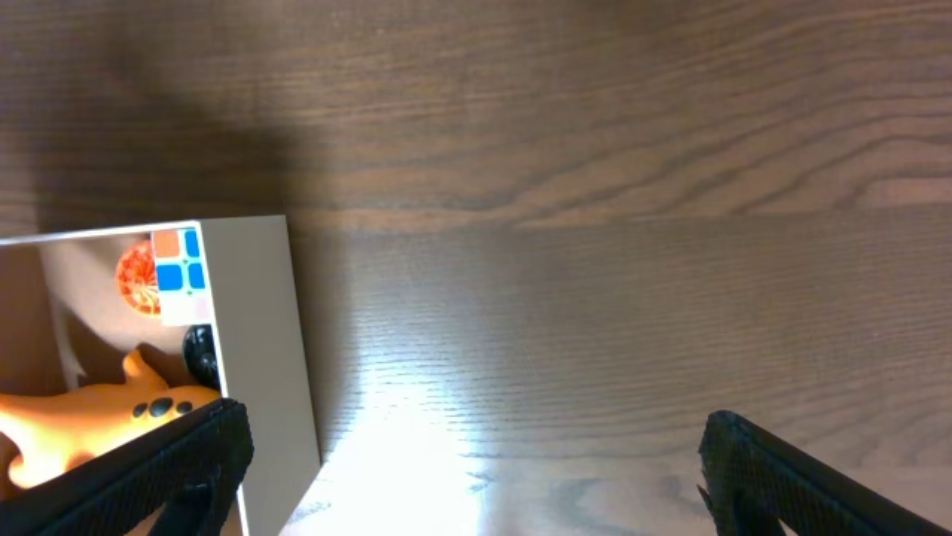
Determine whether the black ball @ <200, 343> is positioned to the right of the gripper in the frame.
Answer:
No
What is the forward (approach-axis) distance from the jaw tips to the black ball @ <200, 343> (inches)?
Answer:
In the pointing direction, the distance still to close between the jaws and the black ball @ <200, 343> is 7.4 in.
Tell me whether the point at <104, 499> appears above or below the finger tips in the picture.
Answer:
The point at <104, 499> appears below the finger tips in the picture.
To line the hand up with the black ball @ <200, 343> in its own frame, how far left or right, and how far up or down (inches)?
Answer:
Aligning the claw with the black ball @ <200, 343> in the gripper's frame takes 7.0 in left and 4.1 in down.
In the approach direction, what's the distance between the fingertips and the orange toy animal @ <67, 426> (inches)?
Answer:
The along-axis distance from the fingertips to the orange toy animal @ <67, 426> works out to 5.9 in.
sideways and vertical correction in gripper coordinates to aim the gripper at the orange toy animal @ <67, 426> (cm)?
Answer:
To line the gripper up with the orange toy animal @ <67, 426> in its own frame, it should move 24.7 cm left and 13.9 cm down.
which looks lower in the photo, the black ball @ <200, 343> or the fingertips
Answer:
In the photo, the fingertips appear lower than the black ball @ <200, 343>.
